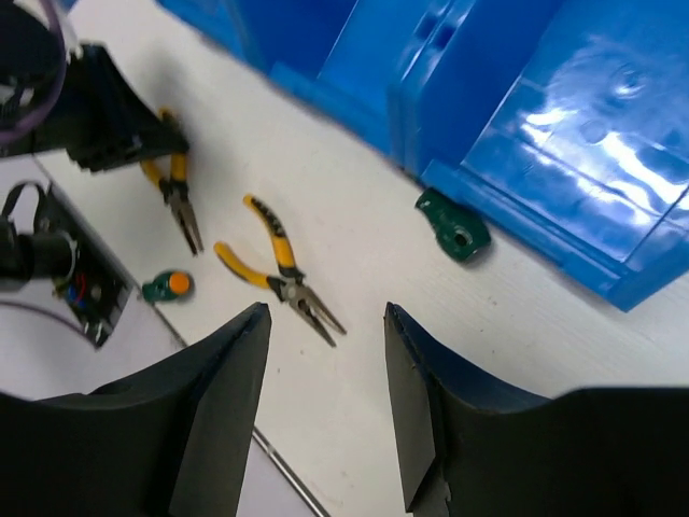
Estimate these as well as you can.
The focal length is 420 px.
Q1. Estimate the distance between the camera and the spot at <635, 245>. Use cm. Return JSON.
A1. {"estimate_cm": 25.7}

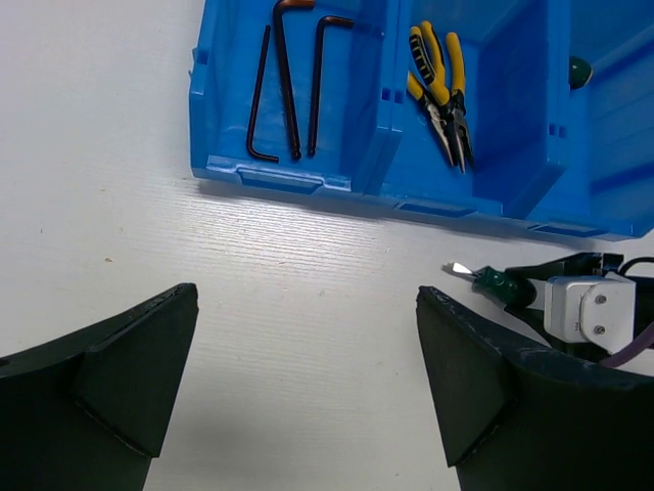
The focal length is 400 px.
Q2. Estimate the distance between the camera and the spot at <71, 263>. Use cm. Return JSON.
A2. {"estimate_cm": 35.8}

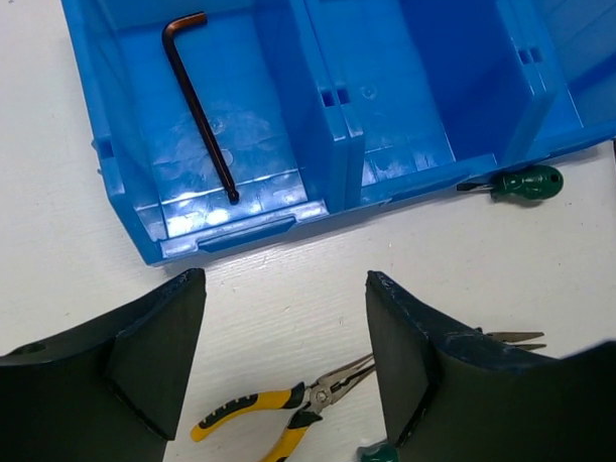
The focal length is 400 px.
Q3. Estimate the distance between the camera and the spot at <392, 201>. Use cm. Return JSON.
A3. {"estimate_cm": 33.6}

